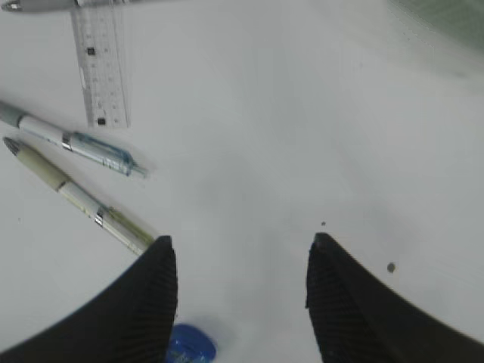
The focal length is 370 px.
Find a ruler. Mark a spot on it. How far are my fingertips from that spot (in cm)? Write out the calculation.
Where the fingertips would meet: at (240, 244), depth ≈ 12.1 cm
Ruler: at (94, 23), depth ≈ 25.6 cm
Forward = object depth - fingertip depth = 25.6 - 12.1 = 13.5 cm
Right of the fingertips ≈ -10.1 cm
Down from the fingertips ≈ -12.4 cm
Distance = √(forward² + right² + down²) = √(13.5² + (-10.1)² + (-12.4)²) = 20.9 cm
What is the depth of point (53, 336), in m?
0.067
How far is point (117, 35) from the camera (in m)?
0.257
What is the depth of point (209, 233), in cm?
27.6
